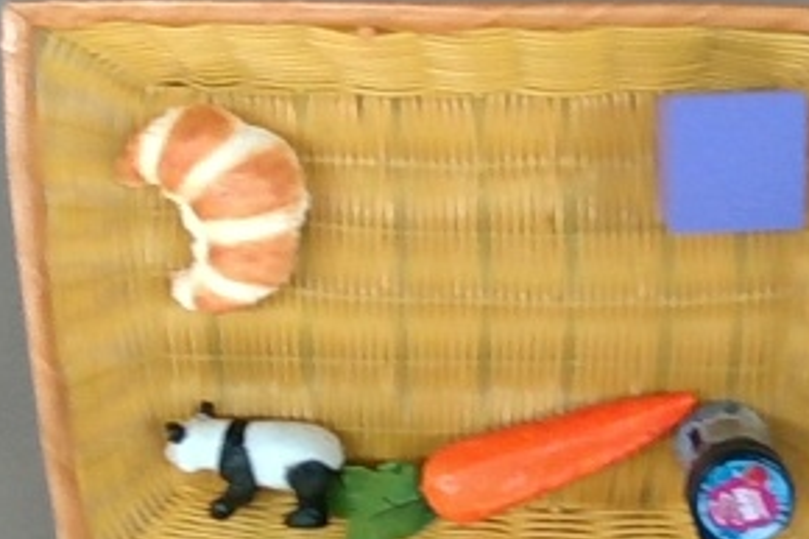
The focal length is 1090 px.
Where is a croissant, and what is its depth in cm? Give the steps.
Pixel: (232, 177)
Opposite edges: (182, 108), (266, 297)
Apparent span = √((266 − 182)² + (297 − 108)²) = 207 px
Actual span ≈ 9.6 cm
Depth = focal length × actual span / apparent span = 1090 × 9.6 / 207 = 50.6 cm
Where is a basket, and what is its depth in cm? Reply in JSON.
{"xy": [495, 275], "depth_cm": 55.2}
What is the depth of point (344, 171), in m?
0.55
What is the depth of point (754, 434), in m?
0.52
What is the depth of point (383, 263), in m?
0.55
